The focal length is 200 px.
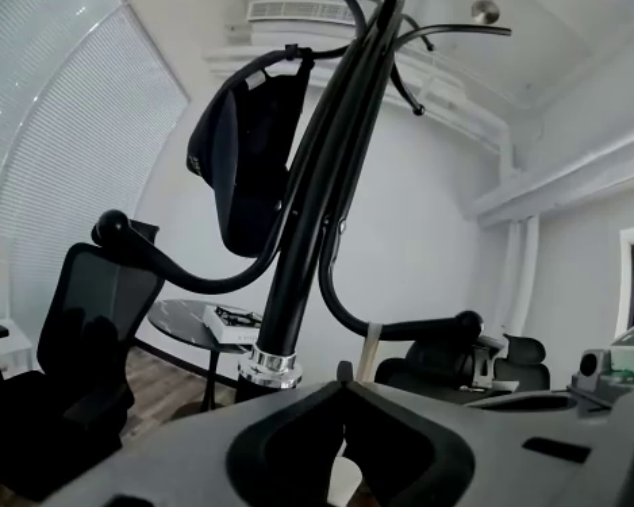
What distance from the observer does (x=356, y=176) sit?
16.4 cm

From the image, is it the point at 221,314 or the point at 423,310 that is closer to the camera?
the point at 221,314

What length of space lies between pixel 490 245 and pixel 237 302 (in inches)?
89.46

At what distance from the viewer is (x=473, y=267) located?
1484mm

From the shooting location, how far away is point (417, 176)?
64.64 inches

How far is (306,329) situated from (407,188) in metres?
1.44

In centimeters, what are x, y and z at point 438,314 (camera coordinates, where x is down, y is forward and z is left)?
(48.3, 143.6, -99.2)

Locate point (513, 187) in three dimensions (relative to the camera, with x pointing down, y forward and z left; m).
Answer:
(-0.508, 1.021, -1.312)

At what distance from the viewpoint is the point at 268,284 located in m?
1.56

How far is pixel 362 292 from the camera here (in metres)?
1.50

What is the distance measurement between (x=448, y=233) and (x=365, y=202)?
0.76 m

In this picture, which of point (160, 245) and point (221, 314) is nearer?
point (221, 314)

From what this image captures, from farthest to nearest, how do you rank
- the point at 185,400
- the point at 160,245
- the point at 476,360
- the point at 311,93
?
the point at 311,93, the point at 160,245, the point at 185,400, the point at 476,360

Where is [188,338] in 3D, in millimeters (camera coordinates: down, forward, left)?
(314, 691, 506)

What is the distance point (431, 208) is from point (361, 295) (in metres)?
0.96

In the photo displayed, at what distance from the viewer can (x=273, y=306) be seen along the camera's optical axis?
14.9cm

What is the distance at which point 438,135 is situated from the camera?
1688mm

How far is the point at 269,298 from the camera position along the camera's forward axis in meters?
0.15

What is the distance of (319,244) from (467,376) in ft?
1.90

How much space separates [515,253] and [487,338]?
1.28 meters

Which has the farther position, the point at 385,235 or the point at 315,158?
the point at 385,235

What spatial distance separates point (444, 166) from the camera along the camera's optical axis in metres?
1.64

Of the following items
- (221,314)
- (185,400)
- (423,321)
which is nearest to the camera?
(423,321)
